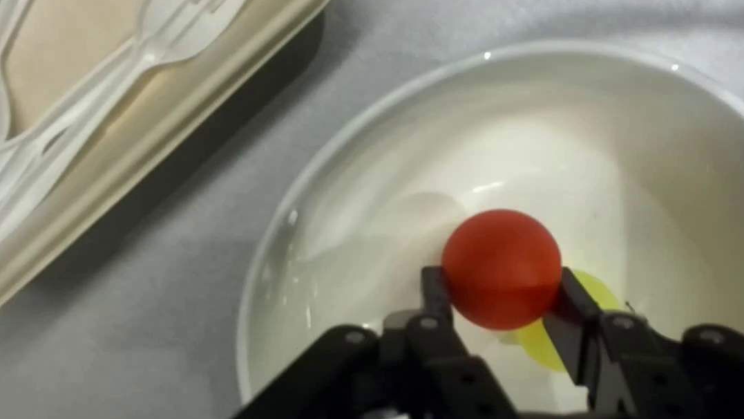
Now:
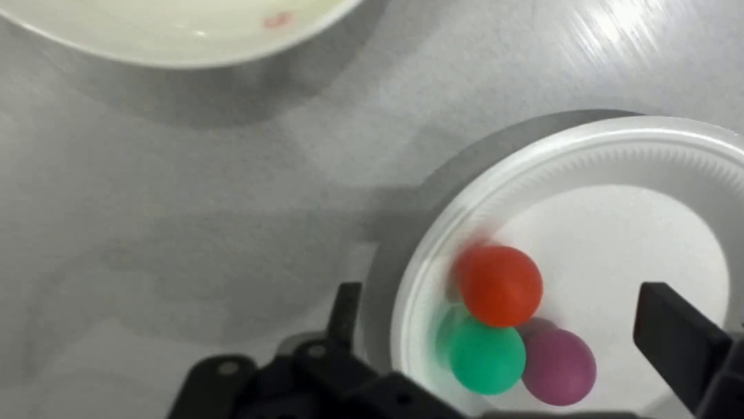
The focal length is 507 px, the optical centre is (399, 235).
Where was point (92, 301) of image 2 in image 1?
out of view
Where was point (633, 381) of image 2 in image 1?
out of view
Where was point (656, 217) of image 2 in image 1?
out of view
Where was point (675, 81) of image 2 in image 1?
out of view
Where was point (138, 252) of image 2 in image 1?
out of view
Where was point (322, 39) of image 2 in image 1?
out of view
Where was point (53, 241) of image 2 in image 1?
out of view
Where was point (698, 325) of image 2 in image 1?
on the gripper
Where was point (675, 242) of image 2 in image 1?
out of view
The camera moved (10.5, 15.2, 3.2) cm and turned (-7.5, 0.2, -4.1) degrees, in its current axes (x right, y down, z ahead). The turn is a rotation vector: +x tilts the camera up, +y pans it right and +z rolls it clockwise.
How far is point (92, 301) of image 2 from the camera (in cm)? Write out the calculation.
Same point in image 1: out of view, so can't triangulate
Depth: about 26.4 cm
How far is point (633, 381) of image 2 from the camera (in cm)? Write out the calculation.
Same point in image 1: out of view, so can't triangulate
Depth: about 30.1 cm
